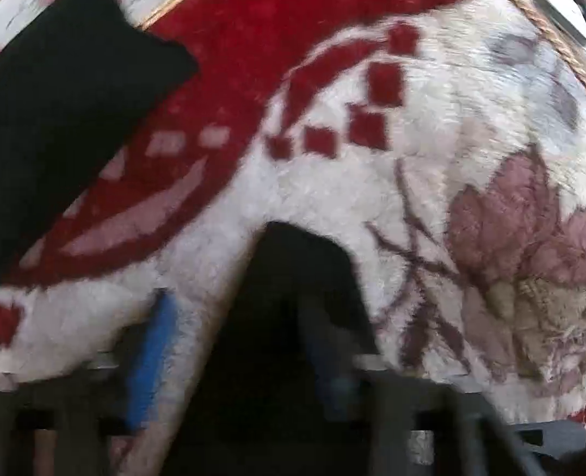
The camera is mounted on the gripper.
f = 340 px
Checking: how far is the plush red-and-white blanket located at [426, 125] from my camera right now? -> 7.1 inches.
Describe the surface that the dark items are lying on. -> They are lying on a patterned, rug-like textile in red and cream.
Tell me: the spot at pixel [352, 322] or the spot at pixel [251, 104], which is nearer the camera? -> The spot at pixel [352, 322].
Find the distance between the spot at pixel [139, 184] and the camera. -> 5.7 inches.
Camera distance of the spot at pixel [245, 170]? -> 6.5 inches.
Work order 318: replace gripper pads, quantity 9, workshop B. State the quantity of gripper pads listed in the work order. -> 9 gripper pads
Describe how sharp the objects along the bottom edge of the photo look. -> They look blurry and out of focus.
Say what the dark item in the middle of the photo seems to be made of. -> It seems to be made of a soft black fabric.
